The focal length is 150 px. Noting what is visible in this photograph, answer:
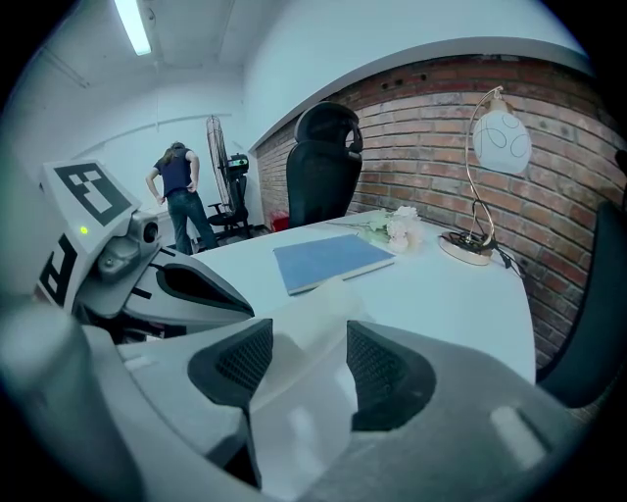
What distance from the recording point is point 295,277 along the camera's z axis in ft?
0.77

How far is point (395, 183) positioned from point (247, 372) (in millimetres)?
791

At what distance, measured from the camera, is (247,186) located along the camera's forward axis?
7.933ft

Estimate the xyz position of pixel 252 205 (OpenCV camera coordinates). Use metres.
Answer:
(-1.098, -0.788, 2.596)

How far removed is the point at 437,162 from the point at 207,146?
290.5cm

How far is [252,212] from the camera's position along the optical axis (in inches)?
104.25

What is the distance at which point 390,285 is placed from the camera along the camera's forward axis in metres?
0.22

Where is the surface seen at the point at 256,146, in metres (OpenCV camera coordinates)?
(-0.815, -1.496, 1.873)

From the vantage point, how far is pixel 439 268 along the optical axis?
0.24 m

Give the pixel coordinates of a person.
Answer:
(180,195)

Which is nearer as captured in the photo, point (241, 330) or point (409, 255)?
point (241, 330)

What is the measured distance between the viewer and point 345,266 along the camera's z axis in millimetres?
253

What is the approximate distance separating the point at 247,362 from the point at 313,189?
1.541 ft

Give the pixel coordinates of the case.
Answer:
(314, 323)

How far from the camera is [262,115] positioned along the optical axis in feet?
4.25

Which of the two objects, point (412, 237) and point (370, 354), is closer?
point (370, 354)

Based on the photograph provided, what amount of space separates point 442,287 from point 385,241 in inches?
6.80

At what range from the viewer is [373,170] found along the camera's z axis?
685 mm

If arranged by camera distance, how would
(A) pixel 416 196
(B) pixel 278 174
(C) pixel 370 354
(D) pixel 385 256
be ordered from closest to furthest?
(C) pixel 370 354
(D) pixel 385 256
(A) pixel 416 196
(B) pixel 278 174
